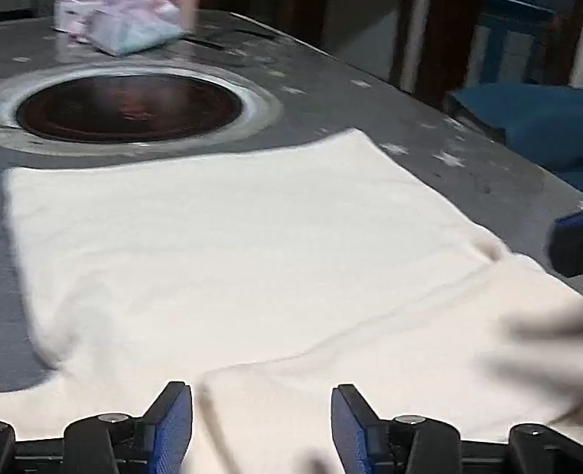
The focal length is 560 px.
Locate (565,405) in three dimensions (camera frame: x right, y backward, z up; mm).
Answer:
(122, -215, -73)

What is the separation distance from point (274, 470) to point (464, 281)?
0.173 metres

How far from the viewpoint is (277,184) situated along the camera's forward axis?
0.383 m

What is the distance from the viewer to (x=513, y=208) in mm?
424

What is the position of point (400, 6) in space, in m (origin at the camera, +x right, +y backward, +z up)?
(0.557, -2.585, 1.160)

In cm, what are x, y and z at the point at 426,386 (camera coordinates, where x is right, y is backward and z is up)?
(5.9, -22.9, -6.4)

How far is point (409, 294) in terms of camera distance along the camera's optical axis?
0.291m

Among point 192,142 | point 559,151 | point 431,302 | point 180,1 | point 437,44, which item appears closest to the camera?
point 431,302

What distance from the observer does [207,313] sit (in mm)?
256

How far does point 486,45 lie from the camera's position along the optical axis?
3.000 m

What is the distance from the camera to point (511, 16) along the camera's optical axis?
3000mm

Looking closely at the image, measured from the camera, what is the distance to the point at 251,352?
0.779ft

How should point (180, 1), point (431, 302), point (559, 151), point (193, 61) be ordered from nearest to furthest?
point (431, 302) < point (193, 61) < point (180, 1) < point (559, 151)

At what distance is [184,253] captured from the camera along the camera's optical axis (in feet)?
0.976

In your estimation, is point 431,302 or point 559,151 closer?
point 431,302

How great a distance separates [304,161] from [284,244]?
119 millimetres

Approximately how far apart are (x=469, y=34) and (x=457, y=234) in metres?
2.580

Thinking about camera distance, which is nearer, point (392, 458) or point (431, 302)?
point (392, 458)

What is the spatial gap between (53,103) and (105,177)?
229mm

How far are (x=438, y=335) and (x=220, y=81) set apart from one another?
462mm

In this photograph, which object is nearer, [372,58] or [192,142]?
[192,142]

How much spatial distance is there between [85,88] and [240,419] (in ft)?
1.618

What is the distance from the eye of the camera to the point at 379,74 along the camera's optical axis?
113.90 inches
